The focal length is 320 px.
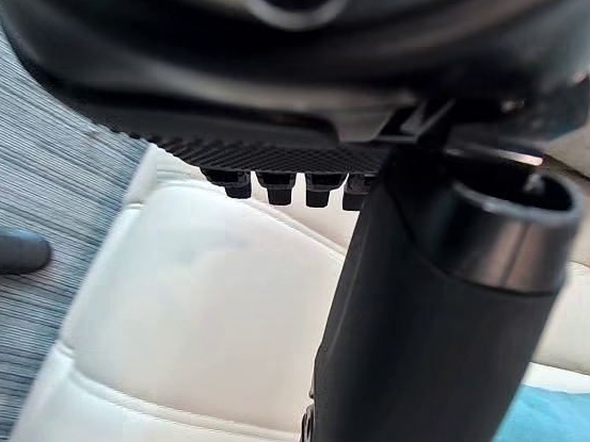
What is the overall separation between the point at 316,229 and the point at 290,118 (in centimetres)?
27.3

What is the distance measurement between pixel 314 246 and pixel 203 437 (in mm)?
189

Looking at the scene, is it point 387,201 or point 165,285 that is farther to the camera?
point 165,285

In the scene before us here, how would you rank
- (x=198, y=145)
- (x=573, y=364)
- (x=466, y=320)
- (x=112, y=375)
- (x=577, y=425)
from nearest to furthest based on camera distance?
1. (x=466, y=320)
2. (x=198, y=145)
3. (x=112, y=375)
4. (x=577, y=425)
5. (x=573, y=364)

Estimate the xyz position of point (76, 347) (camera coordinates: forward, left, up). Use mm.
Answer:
(256, 178, -103)

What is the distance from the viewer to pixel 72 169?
557mm

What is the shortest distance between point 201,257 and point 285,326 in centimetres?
9.9

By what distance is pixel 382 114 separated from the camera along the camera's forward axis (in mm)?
51

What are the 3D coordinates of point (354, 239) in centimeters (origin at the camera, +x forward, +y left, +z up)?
(6.9, -1.3, -0.4)

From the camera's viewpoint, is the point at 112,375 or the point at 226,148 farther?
the point at 112,375

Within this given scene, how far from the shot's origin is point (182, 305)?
0.254 m

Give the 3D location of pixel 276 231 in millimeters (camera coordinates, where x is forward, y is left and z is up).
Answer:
(298, 17, -11)

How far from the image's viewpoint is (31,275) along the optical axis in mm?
506

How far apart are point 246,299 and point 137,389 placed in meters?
0.104

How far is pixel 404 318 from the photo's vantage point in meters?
0.049

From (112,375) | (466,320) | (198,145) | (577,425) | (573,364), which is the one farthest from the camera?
(573,364)

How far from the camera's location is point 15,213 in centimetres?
50.6

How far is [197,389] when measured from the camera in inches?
9.52

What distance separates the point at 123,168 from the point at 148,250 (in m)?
0.400

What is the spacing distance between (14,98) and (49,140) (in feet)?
0.244

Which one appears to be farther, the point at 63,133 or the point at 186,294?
the point at 63,133

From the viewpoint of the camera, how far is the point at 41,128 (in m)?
0.540

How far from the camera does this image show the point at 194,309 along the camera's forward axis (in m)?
0.255
